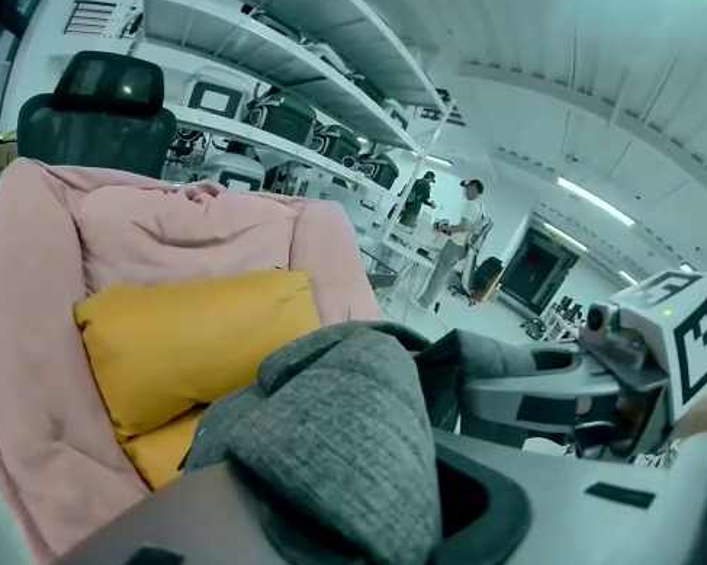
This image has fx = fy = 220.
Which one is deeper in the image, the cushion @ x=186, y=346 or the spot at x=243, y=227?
The spot at x=243, y=227
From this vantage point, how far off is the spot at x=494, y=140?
Around 314.1 cm
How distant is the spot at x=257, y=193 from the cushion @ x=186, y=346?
Around 31.6 cm
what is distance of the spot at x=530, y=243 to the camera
Around 460.3 cm
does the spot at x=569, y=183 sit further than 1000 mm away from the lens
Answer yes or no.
Yes
